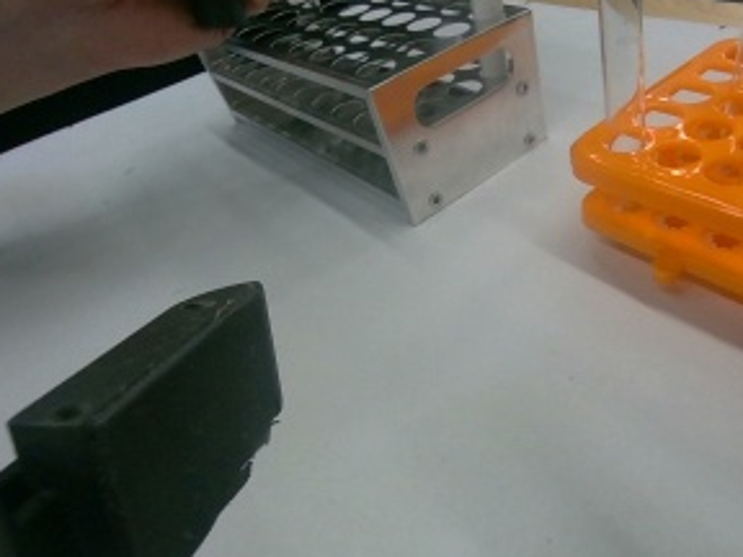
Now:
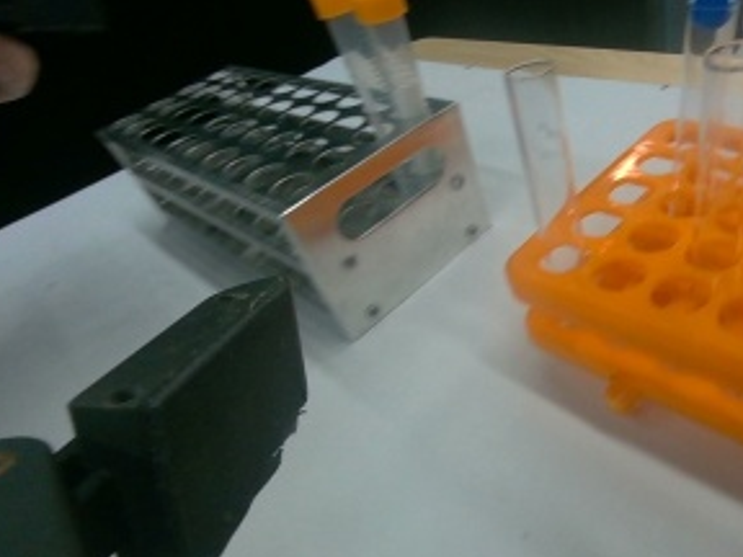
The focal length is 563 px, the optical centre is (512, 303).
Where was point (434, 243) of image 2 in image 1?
[496, 144]
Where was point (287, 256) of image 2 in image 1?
[362, 138]
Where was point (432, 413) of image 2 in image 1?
[489, 283]
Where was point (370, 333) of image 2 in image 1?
[431, 220]
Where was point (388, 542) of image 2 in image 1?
[448, 377]
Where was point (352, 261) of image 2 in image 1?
[423, 147]
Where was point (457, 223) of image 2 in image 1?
[518, 129]
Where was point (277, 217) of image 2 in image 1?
[363, 94]
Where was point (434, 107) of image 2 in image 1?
[509, 11]
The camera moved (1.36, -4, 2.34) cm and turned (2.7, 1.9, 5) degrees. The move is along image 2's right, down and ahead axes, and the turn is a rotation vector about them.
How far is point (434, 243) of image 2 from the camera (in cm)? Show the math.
Match in image 1: (496, 144)
Lens distortion: small
With the camera's turn undone = (496, 144) rotated by (-2.7, -1.9, -5) degrees = (465, 175)
Disparity in y = 175 - 243 = -68 px
Pixels from centre = 175 - 303 = -128 px
Depth = (focal length * move down - pixels from centre * move ahead) / disparity = (563 * (-4) - (-128) * 2.34) / (-68) = (-2252 - (-299.52)) / (-68) = -1952.48 / (-68) = 28.7 cm
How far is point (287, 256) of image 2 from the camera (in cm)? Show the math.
Match in image 1: (362, 138)
Lens distortion: small
With the camera's turn undone = (362, 138) rotated by (-2.7, -1.9, -5) degrees = (331, 179)
Disparity in y = 179 - 256 = -77 px
Pixels from centre = 179 - 303 = -124 px
Depth = (focal length * move down - pixels from centre * move ahead) / disparity = (563 * (-4) - (-124) * 2.34) / (-77) = (-2252 - (-290.16)) / (-77) = -1961.84 / (-77) = 25.5 cm
